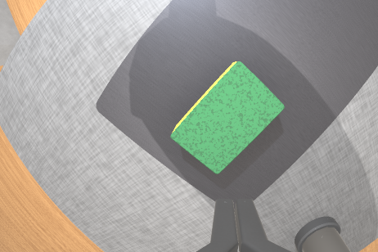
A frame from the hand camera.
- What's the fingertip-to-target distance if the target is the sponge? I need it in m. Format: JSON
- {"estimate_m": 0.128}
